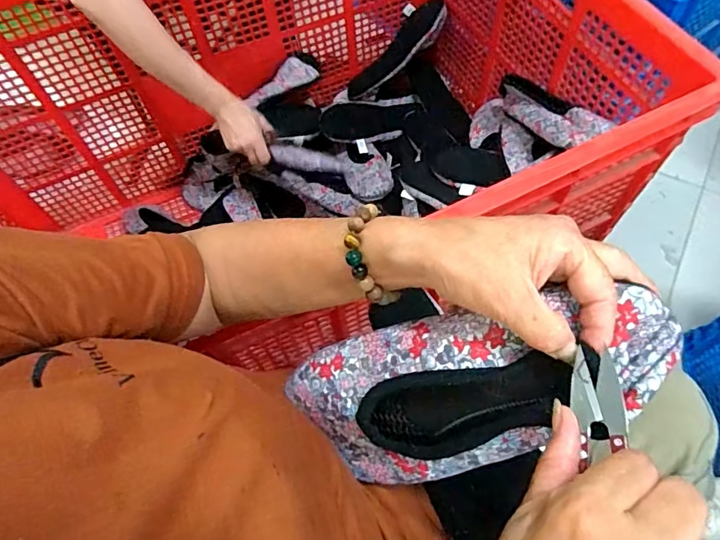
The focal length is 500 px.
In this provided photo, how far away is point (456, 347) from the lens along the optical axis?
0.943 ft

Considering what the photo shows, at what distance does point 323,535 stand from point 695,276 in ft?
3.447

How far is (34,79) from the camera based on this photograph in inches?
33.27

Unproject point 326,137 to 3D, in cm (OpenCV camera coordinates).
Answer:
(-7.1, -28.1, 105.8)

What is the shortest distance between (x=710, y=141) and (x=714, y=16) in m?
0.352

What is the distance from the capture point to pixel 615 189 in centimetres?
68.7

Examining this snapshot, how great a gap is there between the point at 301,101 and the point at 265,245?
33.59 inches

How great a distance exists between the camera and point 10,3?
0.733 metres

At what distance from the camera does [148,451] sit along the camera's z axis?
0.229 m

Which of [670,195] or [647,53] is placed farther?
[670,195]

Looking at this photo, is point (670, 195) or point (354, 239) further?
point (670, 195)

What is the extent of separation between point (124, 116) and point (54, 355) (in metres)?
0.887

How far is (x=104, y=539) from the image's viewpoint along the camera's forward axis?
0.670 ft

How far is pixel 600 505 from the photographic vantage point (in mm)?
195

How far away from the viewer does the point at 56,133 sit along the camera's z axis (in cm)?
94.4

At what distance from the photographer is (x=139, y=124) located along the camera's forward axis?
1.016 metres

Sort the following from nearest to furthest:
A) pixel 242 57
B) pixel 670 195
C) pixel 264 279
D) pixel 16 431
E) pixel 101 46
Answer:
pixel 16 431 → pixel 264 279 → pixel 101 46 → pixel 242 57 → pixel 670 195

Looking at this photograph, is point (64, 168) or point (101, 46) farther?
point (64, 168)

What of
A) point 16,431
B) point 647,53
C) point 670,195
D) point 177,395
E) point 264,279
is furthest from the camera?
point 670,195

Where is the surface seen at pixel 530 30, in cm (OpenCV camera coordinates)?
(28.2, -39.7, 82.6)

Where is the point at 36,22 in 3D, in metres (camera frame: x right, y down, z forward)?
(-0.500, -0.384, 0.772)

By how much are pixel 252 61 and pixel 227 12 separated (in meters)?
0.114

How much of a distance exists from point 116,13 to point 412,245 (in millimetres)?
677
